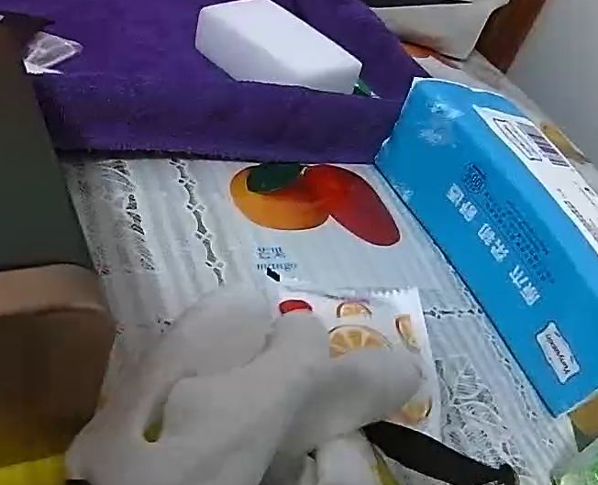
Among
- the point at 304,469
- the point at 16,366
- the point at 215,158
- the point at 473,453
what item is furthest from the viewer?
the point at 215,158

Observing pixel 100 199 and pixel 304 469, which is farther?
pixel 100 199

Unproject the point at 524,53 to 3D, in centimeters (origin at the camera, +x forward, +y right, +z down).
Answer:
(73.3, 33.0, -27.6)

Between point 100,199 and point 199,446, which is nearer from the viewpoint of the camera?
point 199,446

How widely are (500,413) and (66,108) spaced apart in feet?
0.656

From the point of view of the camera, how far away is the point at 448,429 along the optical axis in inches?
7.46

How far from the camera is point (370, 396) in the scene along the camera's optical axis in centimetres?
13.2

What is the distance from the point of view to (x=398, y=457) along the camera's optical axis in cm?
16.6

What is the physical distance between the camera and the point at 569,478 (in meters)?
0.192

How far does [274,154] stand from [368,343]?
3.93 inches

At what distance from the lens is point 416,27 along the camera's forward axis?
50.2 cm

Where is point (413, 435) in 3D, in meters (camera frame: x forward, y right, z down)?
(0.173, 0.039, 0.060)

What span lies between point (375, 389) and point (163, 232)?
10.1 cm

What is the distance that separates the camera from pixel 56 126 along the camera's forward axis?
0.621ft

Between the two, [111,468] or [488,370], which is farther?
[488,370]

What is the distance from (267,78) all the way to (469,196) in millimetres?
113

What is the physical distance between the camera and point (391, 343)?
0.204 m

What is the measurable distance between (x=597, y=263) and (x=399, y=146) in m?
0.111

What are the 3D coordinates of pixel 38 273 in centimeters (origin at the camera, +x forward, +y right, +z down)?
(9.0, -4.5, 0.4)

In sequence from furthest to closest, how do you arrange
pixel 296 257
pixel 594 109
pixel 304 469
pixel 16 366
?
pixel 594 109
pixel 296 257
pixel 304 469
pixel 16 366

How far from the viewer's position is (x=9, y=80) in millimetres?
129

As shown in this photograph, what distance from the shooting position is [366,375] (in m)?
0.131

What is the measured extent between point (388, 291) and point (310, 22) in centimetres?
24.7
